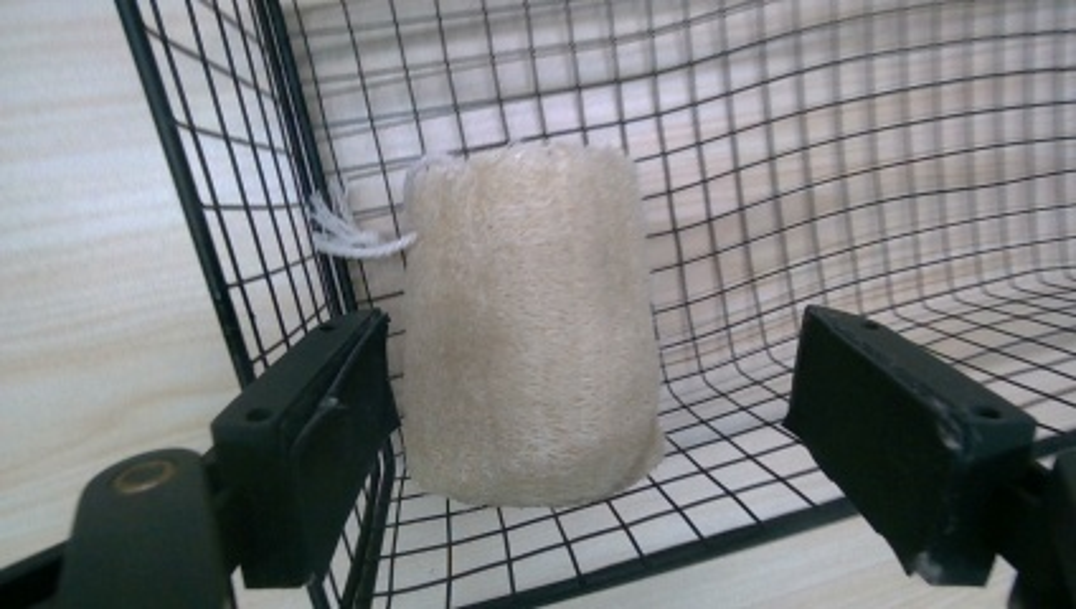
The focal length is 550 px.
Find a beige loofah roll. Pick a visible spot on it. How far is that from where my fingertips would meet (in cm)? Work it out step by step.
Where the fingertips would meet: at (585, 341), depth ≈ 11.4 cm
Beige loofah roll: at (529, 389), depth ≈ 11.6 cm
Ahead = object depth - fingertip depth = 11.6 - 11.4 = 0.2 cm
Right of the fingertips ≈ -1.2 cm
Down from the fingertips ≈ 1.0 cm
Total distance = sqrt(ahead^2 + right^2 + down^2) = sqrt(0.2^2 + (-1.2)^2 + 1.0^2) = 1.6 cm
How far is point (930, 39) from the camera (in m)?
0.19
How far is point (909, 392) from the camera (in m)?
0.07
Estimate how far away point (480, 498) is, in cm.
12.0
